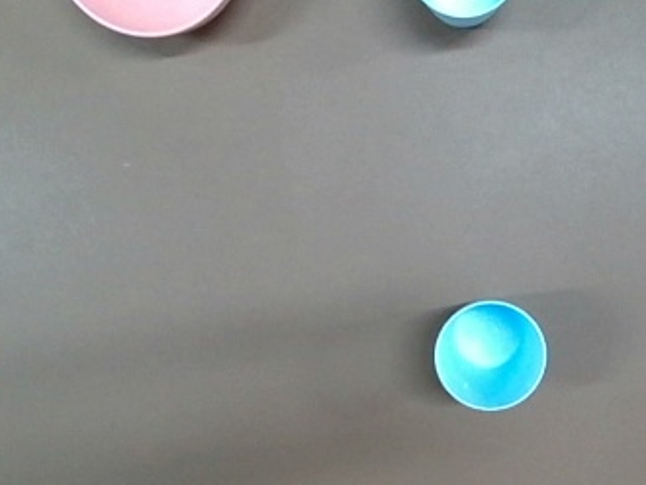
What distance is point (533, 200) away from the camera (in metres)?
0.564

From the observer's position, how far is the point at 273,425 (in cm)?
61.8

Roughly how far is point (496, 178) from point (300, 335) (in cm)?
19.6

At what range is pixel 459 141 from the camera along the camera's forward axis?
57.2cm

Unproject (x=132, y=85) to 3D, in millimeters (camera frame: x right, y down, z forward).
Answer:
(-140, -116, 616)

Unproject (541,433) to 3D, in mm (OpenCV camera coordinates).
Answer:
(173, 152, 576)

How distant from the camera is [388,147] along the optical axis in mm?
583

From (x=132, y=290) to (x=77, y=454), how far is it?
0.150 metres

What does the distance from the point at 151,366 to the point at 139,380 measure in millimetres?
16

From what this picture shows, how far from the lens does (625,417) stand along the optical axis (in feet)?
1.843

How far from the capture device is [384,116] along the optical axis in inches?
22.88

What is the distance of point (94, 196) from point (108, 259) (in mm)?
49

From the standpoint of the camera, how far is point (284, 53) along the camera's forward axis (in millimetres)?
592

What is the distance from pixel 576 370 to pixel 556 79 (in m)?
0.222

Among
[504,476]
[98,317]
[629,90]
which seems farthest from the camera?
[98,317]

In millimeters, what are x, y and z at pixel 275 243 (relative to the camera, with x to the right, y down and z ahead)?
(-35, 2, 605)

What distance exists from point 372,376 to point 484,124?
0.701ft

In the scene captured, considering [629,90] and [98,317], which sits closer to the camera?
[629,90]

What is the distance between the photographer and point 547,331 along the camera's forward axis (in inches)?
22.44

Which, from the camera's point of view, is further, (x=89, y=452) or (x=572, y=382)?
(x=89, y=452)

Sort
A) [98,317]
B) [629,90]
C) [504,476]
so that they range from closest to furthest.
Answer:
[629,90] → [504,476] → [98,317]

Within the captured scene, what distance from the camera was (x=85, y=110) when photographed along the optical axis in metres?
0.625
